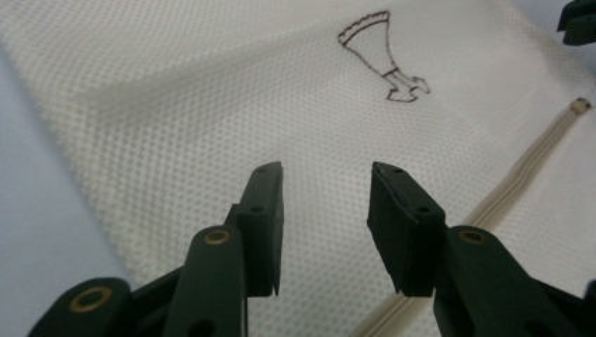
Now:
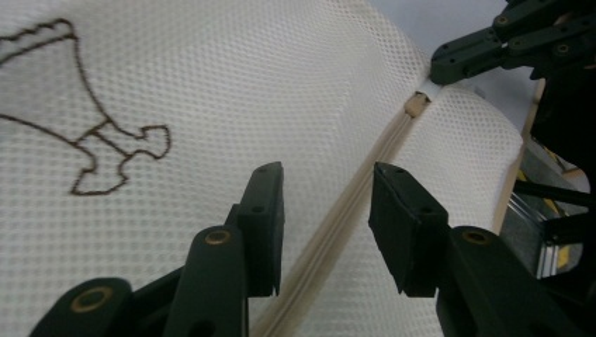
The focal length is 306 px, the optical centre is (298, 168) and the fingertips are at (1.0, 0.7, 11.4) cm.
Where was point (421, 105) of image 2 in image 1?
[584, 107]
